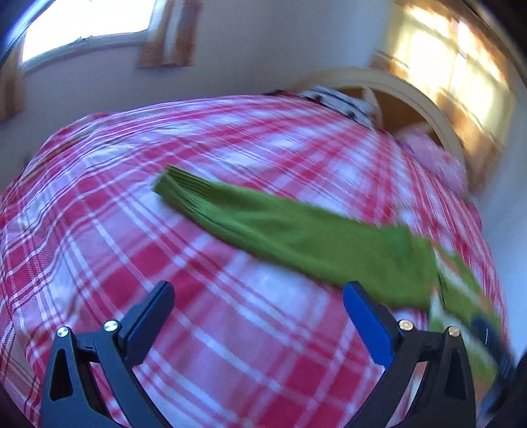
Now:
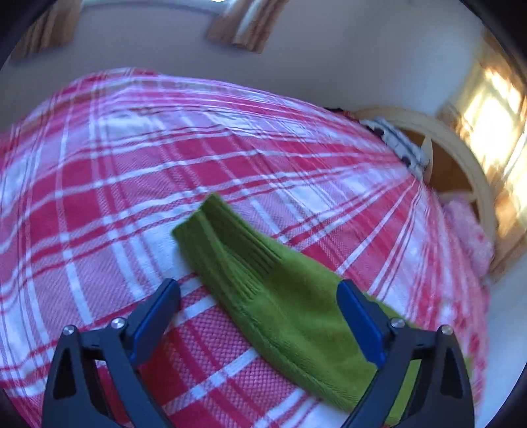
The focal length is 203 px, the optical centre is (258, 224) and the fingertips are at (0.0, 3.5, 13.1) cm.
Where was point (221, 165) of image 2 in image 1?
[174, 156]
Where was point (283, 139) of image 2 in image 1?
[217, 130]
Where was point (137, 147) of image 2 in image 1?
[120, 162]
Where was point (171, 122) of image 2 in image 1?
[135, 142]
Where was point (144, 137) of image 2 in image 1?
[122, 156]
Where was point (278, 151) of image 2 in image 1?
[214, 138]
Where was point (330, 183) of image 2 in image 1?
[257, 147]
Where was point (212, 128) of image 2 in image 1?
[164, 138]
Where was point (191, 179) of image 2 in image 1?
[157, 168]
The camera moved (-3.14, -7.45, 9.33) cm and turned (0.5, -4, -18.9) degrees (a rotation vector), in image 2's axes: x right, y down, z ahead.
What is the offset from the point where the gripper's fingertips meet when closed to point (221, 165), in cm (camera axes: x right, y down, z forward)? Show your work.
Match in image 1: (174, 156)
Lens distortion: too large to triangulate
Depth by eye ≈ 19.2 cm
Right of the camera ≈ -3.7 cm
Down from the camera ≈ -5.8 cm
Offset = (right, down, depth) - fingertips = (-3.7, -5.8, 19.2) - (0.0, 3.5, 13.1) = (-3.7, -9.3, 6.1) cm
Is that point where the fingertips would close? no
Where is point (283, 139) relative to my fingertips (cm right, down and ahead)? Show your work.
Match in image 1: (217, 130)
Lens distortion: too large to triangulate
Depth by eye ≈ 30.4 cm
Right of the camera ≈ 4.1 cm
Down from the camera ≈ -13.7 cm
Offset = (right, down, depth) - fingertips = (4.1, -13.7, 30.4) - (0.0, 3.5, 13.1) = (4.1, -17.2, 17.3) cm
Is that point where the fingertips would close? no
